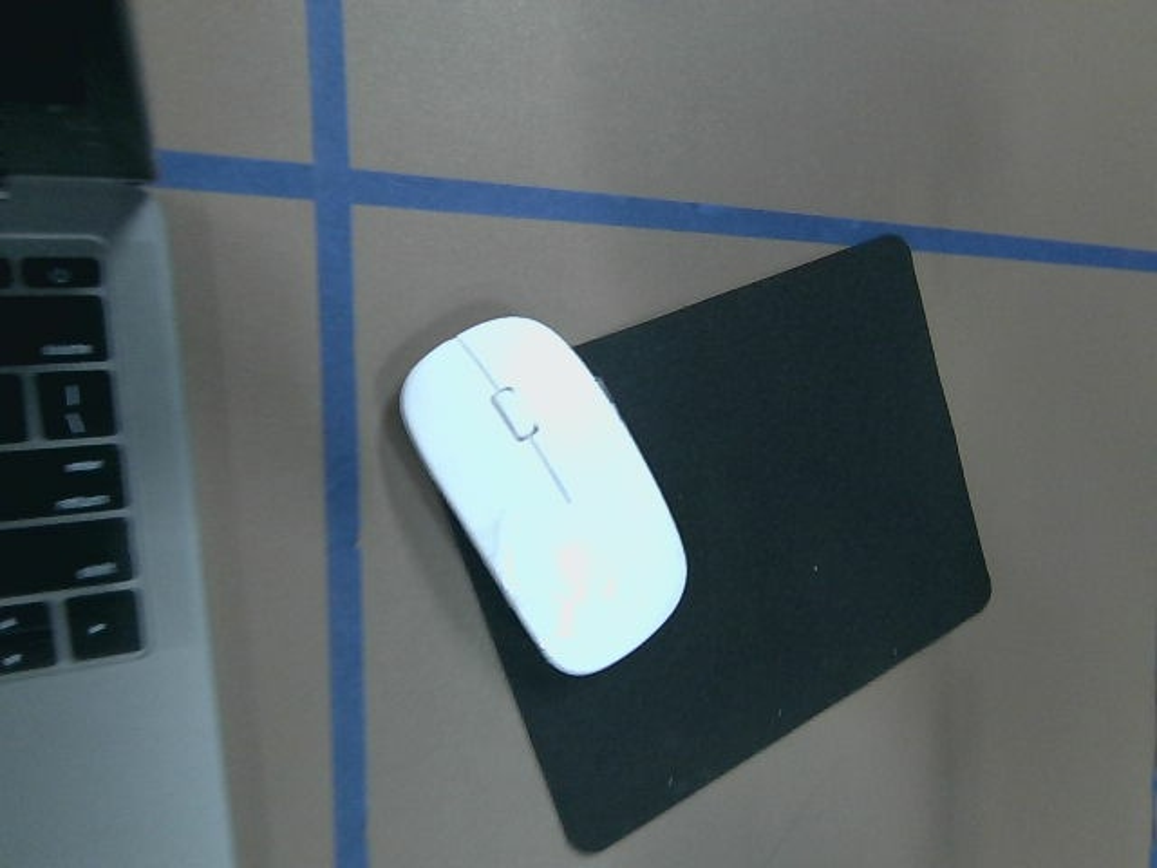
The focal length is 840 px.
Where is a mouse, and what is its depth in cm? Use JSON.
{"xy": [545, 494], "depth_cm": 24.5}
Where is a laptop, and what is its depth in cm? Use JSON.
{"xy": [82, 545], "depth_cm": 21.0}
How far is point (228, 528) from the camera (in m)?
0.232
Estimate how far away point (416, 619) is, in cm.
25.5
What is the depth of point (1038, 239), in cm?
36.4
